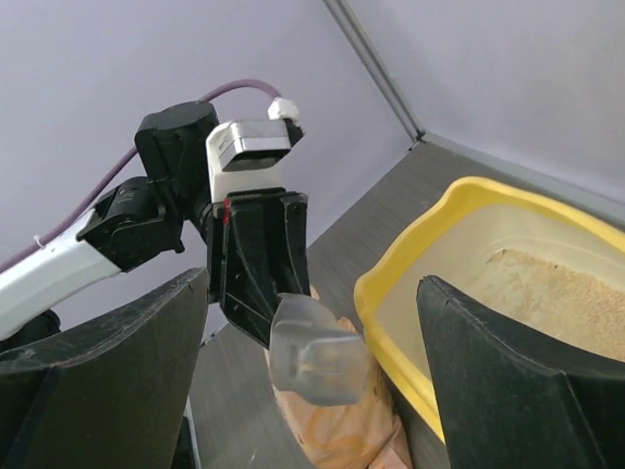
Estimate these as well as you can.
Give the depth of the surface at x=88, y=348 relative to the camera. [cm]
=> 8.0 centimeters
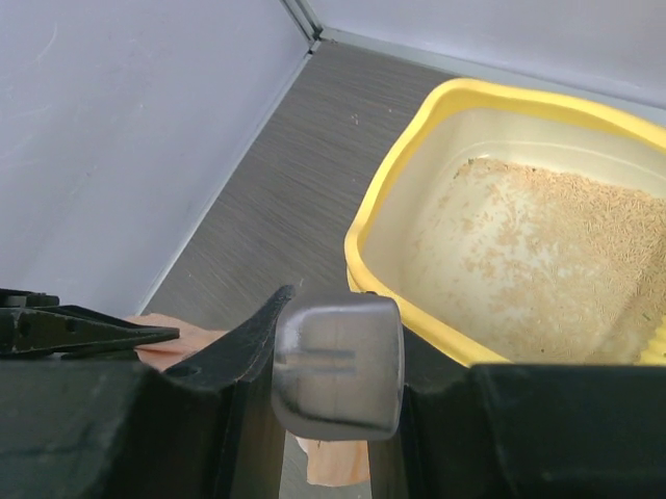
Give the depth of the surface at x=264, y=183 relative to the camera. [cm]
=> 67.4 centimeters
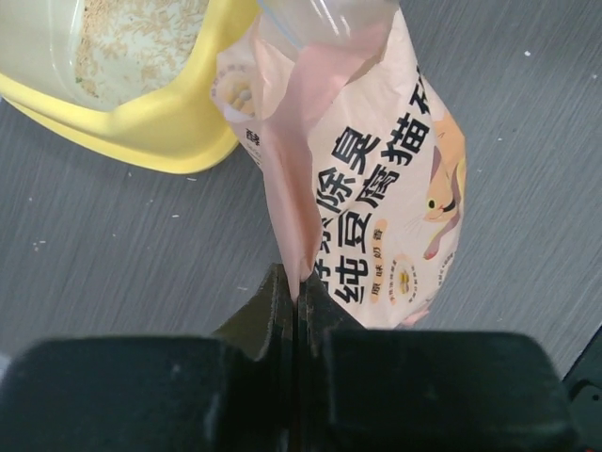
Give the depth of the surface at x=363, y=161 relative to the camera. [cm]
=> 19.3 centimeters
